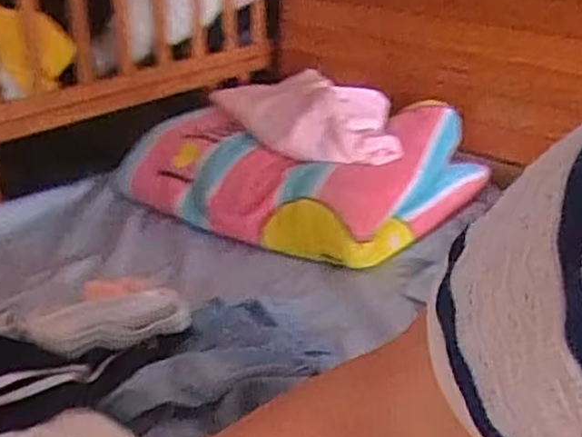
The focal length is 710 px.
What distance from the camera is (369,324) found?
3.104ft

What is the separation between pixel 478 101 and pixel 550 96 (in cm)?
12.1

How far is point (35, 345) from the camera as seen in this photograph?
2.496 feet

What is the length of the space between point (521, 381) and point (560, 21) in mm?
1072

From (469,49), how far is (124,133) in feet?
2.158

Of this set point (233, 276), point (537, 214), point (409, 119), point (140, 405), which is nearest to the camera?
point (537, 214)

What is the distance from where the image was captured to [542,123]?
1243mm

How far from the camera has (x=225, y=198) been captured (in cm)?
114.7

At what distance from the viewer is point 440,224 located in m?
1.151

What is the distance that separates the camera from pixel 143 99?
126.5 centimetres

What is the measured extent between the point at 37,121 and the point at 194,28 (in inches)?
13.94

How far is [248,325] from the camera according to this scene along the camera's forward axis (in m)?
0.857

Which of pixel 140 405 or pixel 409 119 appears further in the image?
pixel 409 119

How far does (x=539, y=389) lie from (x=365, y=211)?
3.166 feet

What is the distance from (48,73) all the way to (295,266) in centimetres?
51.4

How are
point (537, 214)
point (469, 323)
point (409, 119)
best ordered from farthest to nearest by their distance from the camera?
point (409, 119) > point (469, 323) > point (537, 214)

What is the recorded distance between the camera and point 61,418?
0.704 metres

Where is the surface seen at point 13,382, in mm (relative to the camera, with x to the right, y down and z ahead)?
(-271, 160, 698)

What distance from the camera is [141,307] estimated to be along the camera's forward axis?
0.815 meters

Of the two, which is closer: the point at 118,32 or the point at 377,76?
the point at 118,32

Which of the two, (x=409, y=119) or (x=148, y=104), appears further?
(x=148, y=104)

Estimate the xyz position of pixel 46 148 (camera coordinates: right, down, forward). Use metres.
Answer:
(-0.488, -0.140, 1.422)

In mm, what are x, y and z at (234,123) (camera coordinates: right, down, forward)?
(-98, -166, 1234)
